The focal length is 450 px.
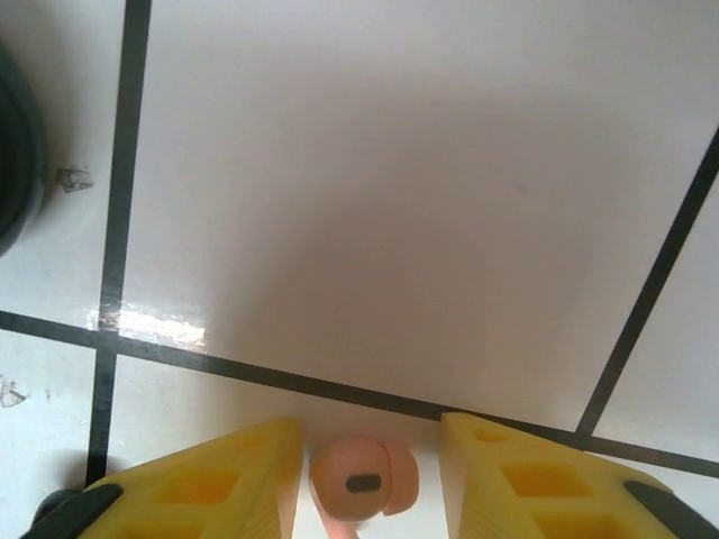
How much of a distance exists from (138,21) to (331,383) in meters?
0.071

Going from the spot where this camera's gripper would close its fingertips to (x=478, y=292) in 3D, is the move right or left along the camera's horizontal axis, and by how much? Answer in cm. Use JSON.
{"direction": "right", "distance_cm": 2.0}

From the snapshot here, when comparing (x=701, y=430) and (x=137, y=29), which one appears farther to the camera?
(x=701, y=430)

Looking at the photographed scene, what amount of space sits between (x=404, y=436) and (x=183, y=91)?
7.8 centimetres

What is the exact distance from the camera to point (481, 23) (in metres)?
0.070

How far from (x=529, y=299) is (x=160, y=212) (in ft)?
0.230

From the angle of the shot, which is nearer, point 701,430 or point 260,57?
point 260,57

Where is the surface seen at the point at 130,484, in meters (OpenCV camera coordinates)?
(-0.033, 0.031, 0.064)

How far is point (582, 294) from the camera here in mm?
85

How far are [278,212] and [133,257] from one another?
0.028 m

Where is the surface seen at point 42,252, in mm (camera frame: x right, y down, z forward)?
(-58, -4, 80)

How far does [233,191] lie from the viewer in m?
0.077

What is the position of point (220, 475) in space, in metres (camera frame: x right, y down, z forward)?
(-0.022, 0.032, 0.070)

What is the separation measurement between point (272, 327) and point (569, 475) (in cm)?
5.6

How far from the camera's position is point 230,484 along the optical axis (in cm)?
7.0

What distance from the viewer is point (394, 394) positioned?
91mm

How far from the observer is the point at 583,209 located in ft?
0.261

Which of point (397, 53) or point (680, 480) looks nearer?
point (397, 53)

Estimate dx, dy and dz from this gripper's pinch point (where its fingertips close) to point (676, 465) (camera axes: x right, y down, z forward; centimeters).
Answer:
(6.9, 0.8, 0.5)

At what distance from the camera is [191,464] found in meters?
0.070

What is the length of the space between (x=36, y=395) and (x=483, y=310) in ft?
0.300

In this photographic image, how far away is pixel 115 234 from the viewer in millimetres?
79

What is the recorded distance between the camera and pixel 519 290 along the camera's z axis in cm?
8.4

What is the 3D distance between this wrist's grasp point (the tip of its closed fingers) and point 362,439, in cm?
0.2
